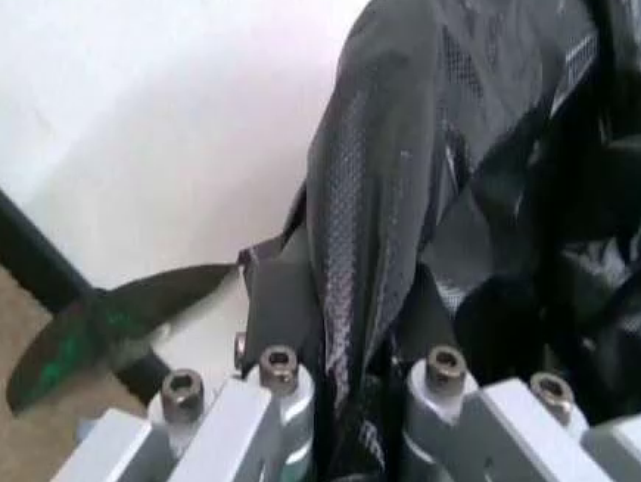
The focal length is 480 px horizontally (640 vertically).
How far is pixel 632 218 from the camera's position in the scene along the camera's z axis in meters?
0.150

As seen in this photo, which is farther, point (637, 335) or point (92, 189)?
point (92, 189)

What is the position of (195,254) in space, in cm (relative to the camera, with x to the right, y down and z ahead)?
(-10.9, 0.9, 41.0)

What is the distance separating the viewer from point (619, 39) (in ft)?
0.495

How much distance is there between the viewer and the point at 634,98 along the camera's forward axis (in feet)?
0.497

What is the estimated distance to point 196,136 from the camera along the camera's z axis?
13.83 inches

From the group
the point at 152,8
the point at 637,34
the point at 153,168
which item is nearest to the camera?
the point at 637,34

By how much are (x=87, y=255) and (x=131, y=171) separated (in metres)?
0.089

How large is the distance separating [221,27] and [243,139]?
0.214ft

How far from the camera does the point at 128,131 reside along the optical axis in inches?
13.70

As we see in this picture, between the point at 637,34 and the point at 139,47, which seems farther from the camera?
the point at 139,47

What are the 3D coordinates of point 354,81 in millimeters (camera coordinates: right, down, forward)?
(8, -29, 119)

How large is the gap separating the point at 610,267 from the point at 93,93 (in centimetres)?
32.0

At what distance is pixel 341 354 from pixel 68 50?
301mm

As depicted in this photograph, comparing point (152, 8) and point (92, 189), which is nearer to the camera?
point (152, 8)

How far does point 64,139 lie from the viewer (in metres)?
0.350

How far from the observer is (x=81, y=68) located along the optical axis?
32.2cm

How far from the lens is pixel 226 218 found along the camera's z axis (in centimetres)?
39.1

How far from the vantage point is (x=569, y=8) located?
0.485ft

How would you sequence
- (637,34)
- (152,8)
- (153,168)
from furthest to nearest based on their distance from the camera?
(153,168) > (152,8) > (637,34)

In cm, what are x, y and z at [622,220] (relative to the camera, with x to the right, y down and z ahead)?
(9.2, -0.5, 15.2)

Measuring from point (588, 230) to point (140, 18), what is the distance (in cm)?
27.3
